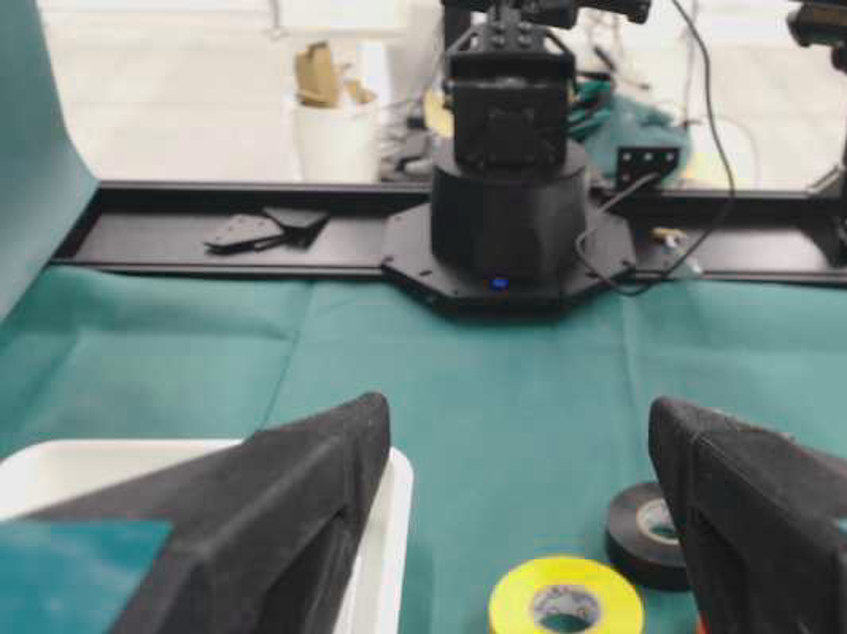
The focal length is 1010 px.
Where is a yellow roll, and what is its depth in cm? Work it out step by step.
Pixel: (584, 591)
Endpoints: (490, 626), (642, 626)
Size in the image = 642 - 490 = 152 px
Actual size ~ 7.2 cm
Depth = focal length * actual size / size in the image = 1010 * 7.2 / 152 = 47.8 cm
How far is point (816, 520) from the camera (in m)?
0.103
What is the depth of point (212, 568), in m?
0.093
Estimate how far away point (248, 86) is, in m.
3.762
